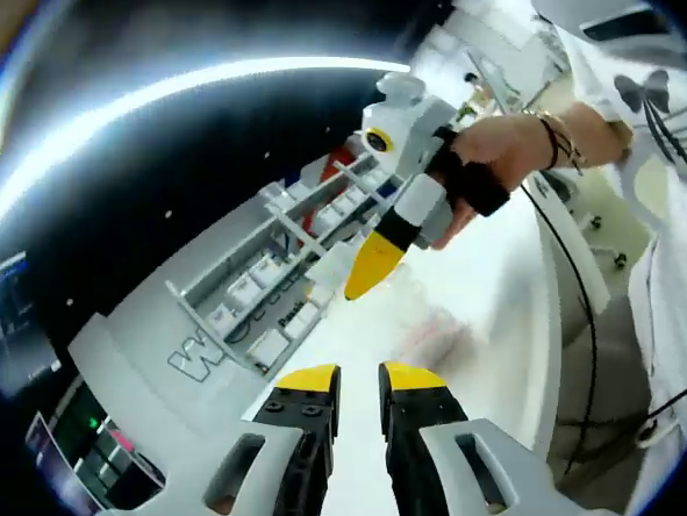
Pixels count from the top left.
Query: Which is closer: pixel (455,346), pixel (214,266)?
(A) pixel (455,346)
(B) pixel (214,266)
Result: A
Query: how far is it pixel (173,259) to pixel (214,266)
(A) 0.93 metres
(B) 0.59 metres
(C) 0.37 metres
Result: A
Query: Length of the straight line joining pixel (378,429) and pixel (271,272)?
(A) 2.40 metres
(B) 1.67 metres
(C) 1.15 metres
(D) 3.47 metres
Result: A
Query: I'd like to know the distance between pixel (316,51) and pixel (345,236).
(A) 5.50 metres
(B) 2.81 metres
Result: B
